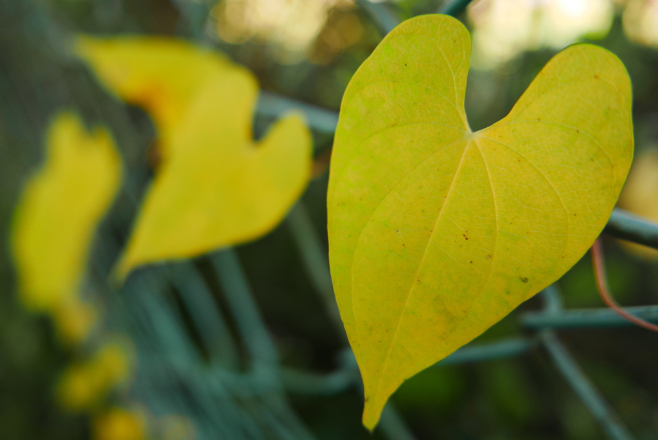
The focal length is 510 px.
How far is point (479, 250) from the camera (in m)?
0.09
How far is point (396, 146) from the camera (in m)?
0.09
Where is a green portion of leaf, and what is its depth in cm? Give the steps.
Pixel: (462, 196)
Endpoints: (364, 422), (581, 45)
Size in pixels = √((581 - 364)² + (422 - 45)²) = 435 px
Actual size ≈ 7.3 cm
Depth = focal length · actual size / size in pixels = 510 · 7.3 / 435 = 8.6 cm
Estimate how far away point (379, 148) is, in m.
0.09
